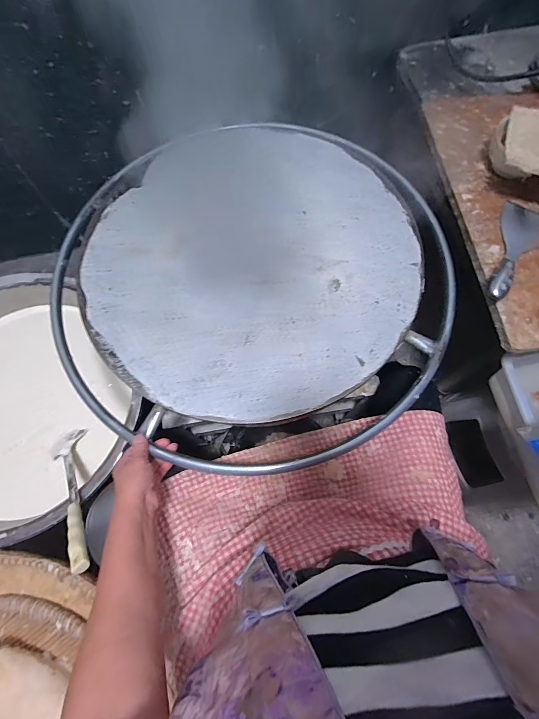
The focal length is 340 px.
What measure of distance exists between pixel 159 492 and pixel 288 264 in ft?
1.391

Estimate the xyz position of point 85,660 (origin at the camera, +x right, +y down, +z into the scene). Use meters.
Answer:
(-0.170, 0.278, 0.318)

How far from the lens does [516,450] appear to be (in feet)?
2.361

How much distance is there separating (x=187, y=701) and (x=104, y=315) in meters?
0.491

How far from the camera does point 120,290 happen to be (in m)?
0.573

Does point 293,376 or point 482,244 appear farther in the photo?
point 482,244

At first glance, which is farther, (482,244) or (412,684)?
(482,244)

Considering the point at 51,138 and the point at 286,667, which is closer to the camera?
the point at 286,667

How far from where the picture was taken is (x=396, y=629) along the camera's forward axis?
0.237 m

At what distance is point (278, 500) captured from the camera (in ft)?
1.944

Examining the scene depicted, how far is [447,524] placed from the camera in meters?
0.485

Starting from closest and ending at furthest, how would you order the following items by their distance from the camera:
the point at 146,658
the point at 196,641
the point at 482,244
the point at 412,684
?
the point at 412,684, the point at 146,658, the point at 196,641, the point at 482,244

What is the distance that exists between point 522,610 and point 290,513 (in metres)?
0.341

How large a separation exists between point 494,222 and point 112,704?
833 mm

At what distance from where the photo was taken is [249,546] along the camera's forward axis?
500 mm

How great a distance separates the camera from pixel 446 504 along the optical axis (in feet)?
1.672

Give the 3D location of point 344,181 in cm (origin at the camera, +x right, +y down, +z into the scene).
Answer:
(13.9, -32.8, 63.6)

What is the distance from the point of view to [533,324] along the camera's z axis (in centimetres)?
55.9

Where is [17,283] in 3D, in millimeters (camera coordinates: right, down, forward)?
(-569, -172, 780)

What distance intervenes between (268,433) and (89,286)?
0.590m

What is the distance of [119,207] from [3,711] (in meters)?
0.797

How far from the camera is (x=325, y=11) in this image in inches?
30.79

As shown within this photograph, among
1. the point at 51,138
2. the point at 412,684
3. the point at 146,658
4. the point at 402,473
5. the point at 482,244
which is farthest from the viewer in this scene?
the point at 51,138
